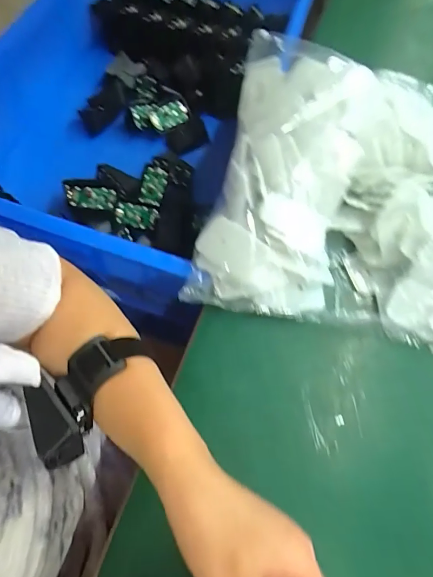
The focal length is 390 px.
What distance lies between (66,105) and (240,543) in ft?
1.989

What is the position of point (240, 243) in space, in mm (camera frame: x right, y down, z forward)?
(21, -47, 383)

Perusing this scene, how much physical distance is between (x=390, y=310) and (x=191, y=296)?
195 mm

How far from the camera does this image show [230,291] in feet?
1.251

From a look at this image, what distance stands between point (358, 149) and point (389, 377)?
0.230 m

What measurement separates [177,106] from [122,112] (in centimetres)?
9.3

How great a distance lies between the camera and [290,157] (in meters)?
0.392

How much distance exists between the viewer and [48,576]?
1.114 ft

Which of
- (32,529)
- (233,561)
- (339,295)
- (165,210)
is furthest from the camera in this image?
(165,210)

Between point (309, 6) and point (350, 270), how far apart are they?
0.482m

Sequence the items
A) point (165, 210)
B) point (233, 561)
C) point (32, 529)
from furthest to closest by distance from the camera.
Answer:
point (165, 210), point (32, 529), point (233, 561)

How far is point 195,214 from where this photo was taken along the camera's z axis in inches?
21.75

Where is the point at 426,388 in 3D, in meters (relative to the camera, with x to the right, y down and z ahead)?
(0.187, 0.087, 0.384)

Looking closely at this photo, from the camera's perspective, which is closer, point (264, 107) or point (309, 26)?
point (264, 107)

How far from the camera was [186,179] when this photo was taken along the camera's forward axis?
592 millimetres

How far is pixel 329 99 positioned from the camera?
416 mm

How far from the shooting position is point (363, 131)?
1.350 feet

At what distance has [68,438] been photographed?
26.6cm

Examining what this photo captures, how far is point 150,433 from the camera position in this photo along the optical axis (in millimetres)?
250

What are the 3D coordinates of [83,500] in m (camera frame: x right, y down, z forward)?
(-0.134, 0.207, 0.398)

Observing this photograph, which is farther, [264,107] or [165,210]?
[165,210]

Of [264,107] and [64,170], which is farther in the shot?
[64,170]

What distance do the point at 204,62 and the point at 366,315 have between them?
49.5 cm
